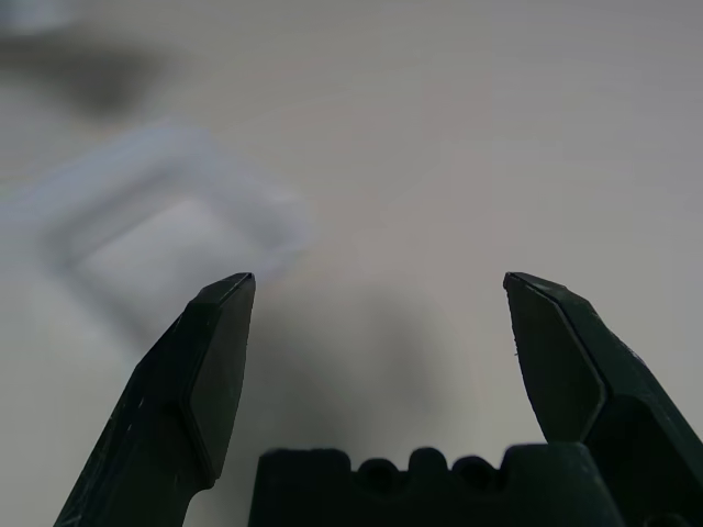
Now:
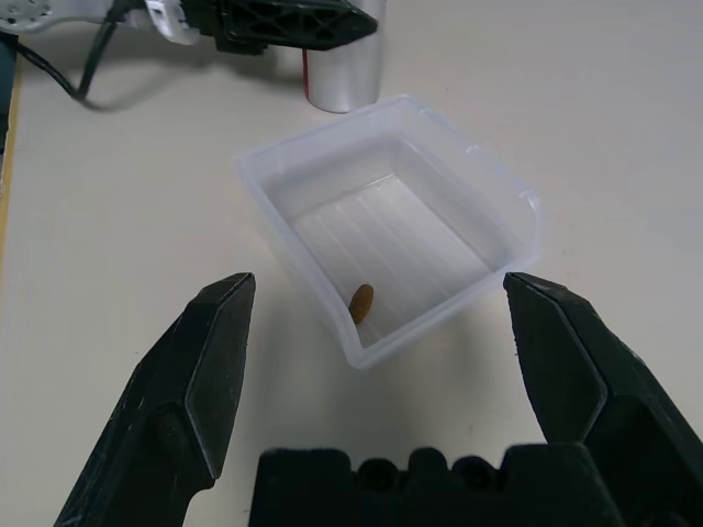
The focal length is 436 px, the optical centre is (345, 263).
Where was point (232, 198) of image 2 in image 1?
[12, 251]
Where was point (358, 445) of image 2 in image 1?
hidden
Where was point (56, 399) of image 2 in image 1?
out of view
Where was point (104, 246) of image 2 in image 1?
out of view
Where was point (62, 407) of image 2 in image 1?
out of view
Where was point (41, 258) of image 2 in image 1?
out of view
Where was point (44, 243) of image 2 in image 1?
out of view
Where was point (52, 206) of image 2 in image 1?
out of view
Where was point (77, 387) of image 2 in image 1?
out of view
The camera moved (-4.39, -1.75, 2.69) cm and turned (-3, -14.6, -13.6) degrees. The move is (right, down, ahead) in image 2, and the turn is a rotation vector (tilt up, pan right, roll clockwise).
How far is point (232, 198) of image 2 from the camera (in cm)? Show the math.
Match in image 1: (12, 251)
Lens distortion: small
Corrected for the turn = (12, 251) rotated by (3, 14.6, 13.6) degrees = (172, 176)
Shift in x = 172 - 232 = -60 px
Pixels from centre = 172 - 345 = -173 px
Depth = (focal length * move right - pixels from centre * move ahead) / shift = (436 * (-4.39) - (-173) * 2.69) / (-60) = (-1914.04 - (-465.37)) / (-60) = -1448.67 / (-60) = 24.1 cm
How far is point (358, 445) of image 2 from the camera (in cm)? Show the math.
Match in image 1: hidden, so can't triangulate
Estimated depth ~ 16.2 cm
